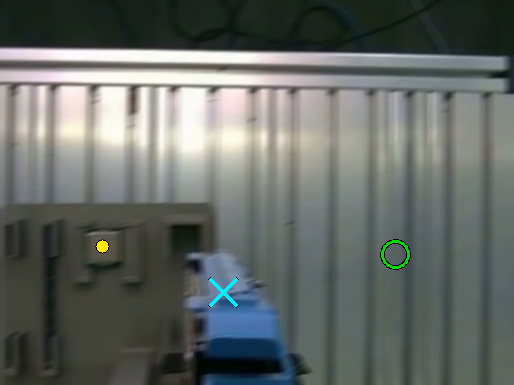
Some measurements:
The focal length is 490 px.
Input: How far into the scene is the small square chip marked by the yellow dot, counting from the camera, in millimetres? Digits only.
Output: 466
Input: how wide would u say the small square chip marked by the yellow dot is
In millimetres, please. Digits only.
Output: 32
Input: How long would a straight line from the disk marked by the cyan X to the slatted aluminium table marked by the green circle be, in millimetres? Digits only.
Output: 387
